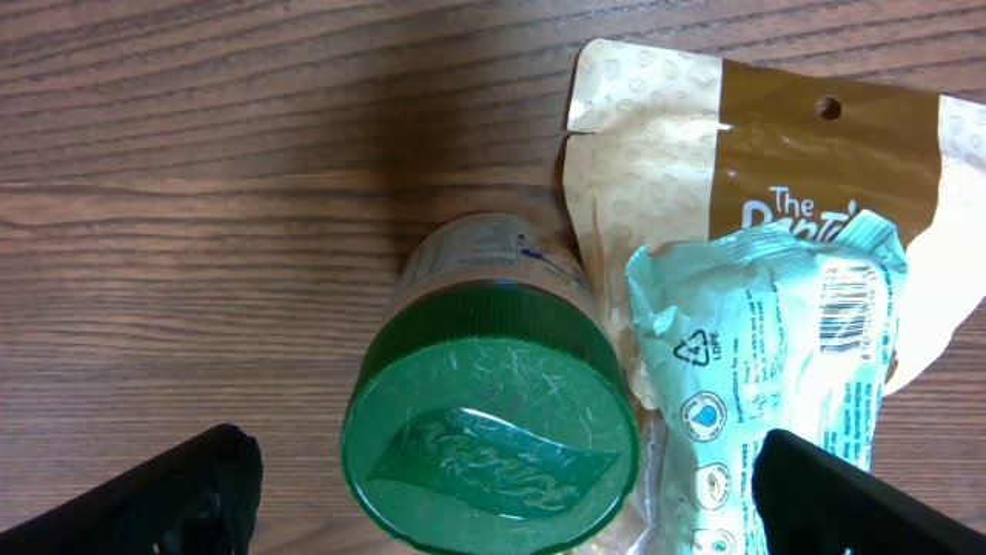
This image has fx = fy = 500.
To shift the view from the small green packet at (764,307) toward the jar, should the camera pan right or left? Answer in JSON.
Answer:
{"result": "left"}
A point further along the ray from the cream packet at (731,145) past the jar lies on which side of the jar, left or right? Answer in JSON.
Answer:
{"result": "left"}
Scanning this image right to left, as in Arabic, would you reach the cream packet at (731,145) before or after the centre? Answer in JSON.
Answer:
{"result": "before"}
